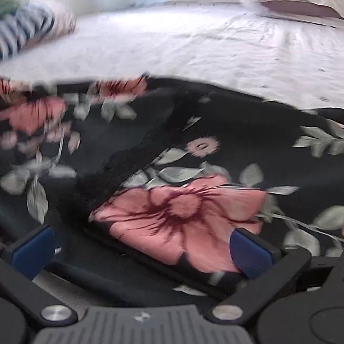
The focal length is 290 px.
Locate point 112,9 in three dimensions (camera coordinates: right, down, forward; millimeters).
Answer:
(-360, -1031, 1643)

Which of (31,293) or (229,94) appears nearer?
(31,293)

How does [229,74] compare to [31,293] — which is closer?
[31,293]

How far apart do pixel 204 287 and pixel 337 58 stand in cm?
60.6

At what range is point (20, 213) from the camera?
19.0 cm

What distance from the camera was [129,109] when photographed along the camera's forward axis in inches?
11.41

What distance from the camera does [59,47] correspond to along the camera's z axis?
0.722 metres

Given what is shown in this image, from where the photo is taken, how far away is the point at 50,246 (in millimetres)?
118

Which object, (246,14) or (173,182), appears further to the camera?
(246,14)

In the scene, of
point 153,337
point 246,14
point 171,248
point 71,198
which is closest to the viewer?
point 153,337

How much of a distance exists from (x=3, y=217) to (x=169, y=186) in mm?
120

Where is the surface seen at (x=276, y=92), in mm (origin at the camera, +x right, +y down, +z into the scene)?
(141, -104, 367)

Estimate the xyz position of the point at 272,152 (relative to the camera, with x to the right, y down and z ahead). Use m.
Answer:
(0.085, -0.016, 0.239)

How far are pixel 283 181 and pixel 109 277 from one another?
139 mm

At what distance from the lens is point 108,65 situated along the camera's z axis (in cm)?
50.5

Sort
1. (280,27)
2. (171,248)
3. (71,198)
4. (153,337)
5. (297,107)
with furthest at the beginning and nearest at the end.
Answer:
(280,27)
(297,107)
(71,198)
(171,248)
(153,337)

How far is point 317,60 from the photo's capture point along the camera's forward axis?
0.512 meters

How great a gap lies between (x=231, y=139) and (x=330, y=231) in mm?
121

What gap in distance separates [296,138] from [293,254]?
0.189 meters

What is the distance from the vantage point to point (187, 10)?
4.117 feet

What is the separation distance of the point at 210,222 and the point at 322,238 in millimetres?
73

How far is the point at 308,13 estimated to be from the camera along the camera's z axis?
98.9 centimetres

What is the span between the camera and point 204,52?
544mm
